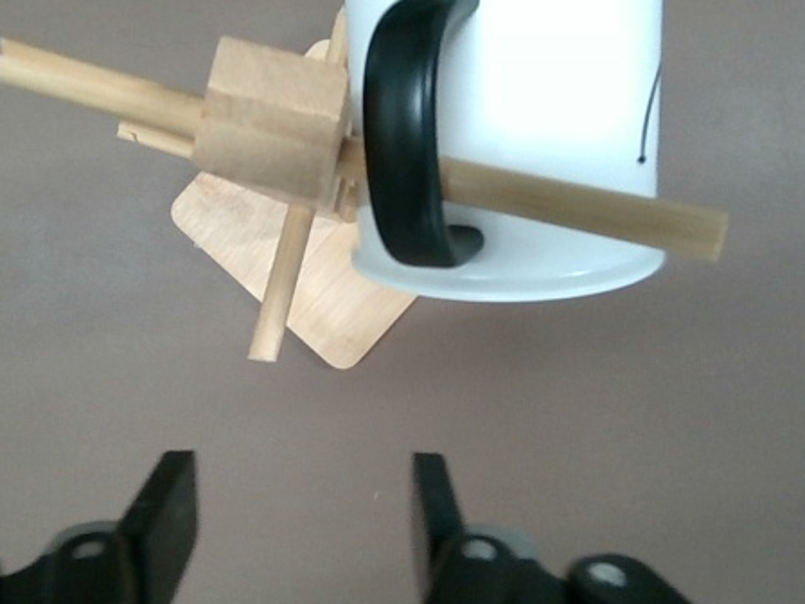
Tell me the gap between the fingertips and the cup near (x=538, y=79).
About 11.3cm.
